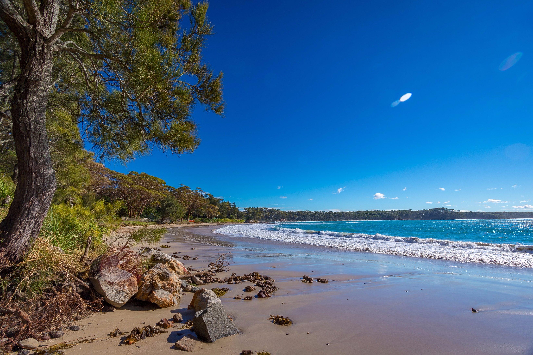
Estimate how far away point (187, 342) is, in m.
2.357
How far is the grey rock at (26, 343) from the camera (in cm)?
213.9
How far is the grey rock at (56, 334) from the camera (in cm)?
241.0
